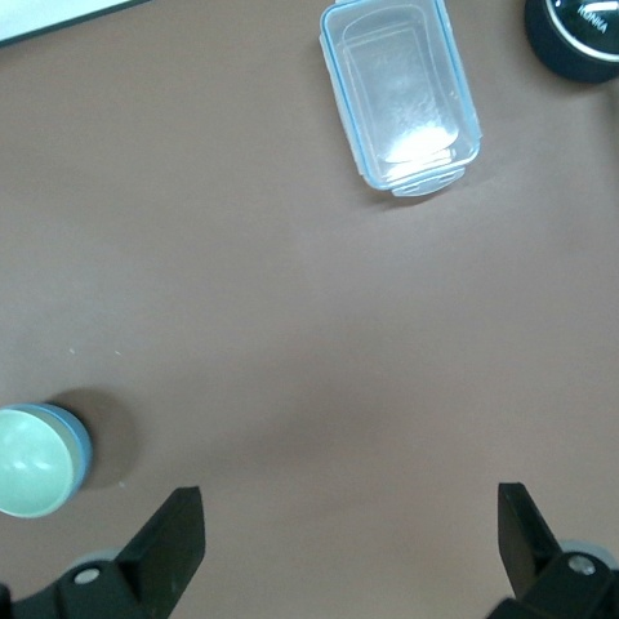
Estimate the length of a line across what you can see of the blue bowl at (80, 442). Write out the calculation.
Real span ≈ 13.4 cm
Edges: (30, 404), (30, 517)
Span in pixels = 517 - 404 = 113 px
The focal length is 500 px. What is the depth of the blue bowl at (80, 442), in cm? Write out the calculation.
Depth = focal length × real span / span in pixels = 500 × 13.4 / 113 = 59.3 cm
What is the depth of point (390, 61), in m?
0.571
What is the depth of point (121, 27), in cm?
59.2
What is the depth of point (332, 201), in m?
0.614
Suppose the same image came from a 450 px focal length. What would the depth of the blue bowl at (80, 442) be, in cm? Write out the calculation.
Depth = focal length × real span / span in pixels = 450 × 13.4 / 113 = 53.4 cm
